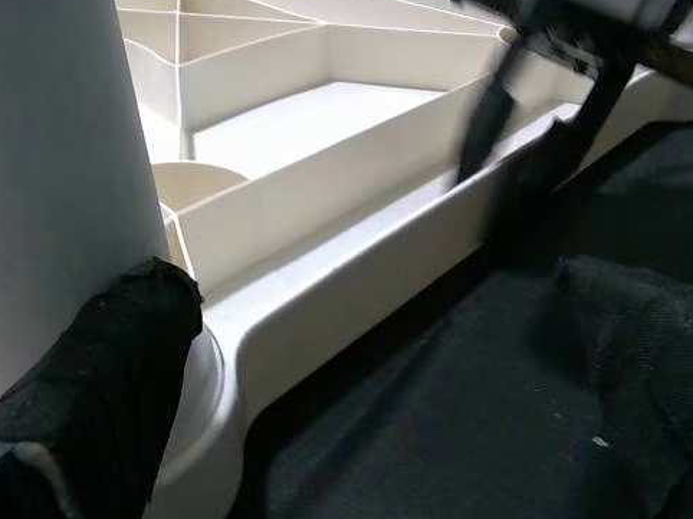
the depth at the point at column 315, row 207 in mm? 232
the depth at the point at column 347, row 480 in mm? 164
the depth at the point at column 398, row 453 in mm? 170
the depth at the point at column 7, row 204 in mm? 80
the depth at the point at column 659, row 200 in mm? 267
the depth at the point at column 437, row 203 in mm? 188
